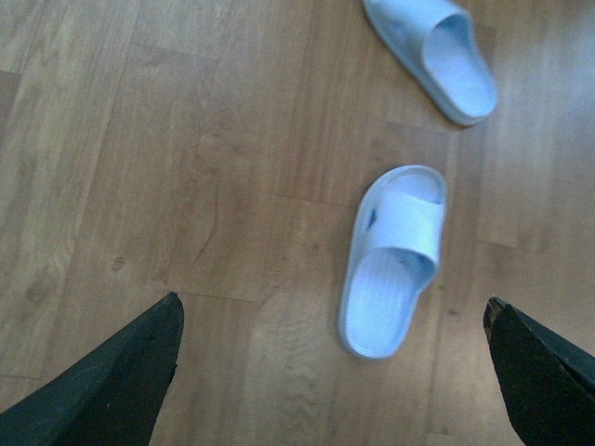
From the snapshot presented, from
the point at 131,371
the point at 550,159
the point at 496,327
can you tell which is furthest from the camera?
the point at 550,159

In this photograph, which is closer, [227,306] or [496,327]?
[496,327]

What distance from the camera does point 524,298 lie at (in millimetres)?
473

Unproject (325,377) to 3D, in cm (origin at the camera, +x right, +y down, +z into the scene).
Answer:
(3.2, 17.0, 42.1)

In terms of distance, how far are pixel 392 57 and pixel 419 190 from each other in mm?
185

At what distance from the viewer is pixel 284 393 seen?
41.2 cm

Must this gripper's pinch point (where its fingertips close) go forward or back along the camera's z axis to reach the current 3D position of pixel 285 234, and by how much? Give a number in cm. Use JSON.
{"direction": "forward", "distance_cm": 33.3}

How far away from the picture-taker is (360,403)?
423mm

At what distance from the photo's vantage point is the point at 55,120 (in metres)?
0.413

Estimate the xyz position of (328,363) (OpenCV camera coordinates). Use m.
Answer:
(0.036, 0.154, 0.423)

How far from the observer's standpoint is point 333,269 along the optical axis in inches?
17.12

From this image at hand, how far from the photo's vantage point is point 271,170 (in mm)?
442

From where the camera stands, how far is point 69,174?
0.407 metres

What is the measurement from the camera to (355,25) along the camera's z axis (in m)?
0.483

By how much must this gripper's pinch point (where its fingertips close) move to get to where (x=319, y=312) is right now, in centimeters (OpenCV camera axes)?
(1.6, 7.5, 32.5)

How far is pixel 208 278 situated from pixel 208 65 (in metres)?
0.256

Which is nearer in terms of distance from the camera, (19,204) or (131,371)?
(131,371)

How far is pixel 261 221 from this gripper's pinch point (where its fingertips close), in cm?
33.6

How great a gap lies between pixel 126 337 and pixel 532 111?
23.62 inches

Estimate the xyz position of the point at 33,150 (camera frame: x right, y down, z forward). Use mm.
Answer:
(-291, -85, 405)

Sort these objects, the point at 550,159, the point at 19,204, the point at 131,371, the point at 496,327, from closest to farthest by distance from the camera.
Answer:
the point at 131,371 → the point at 496,327 → the point at 19,204 → the point at 550,159

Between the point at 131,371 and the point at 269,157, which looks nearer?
the point at 131,371

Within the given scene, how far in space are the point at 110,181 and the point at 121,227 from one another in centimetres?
5.3

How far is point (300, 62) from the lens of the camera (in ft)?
1.527

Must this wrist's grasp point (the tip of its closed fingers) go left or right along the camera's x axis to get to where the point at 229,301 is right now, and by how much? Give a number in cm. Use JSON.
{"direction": "left", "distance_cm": 8.5}

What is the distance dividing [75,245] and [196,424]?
0.232 metres

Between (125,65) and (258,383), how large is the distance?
15.66 inches
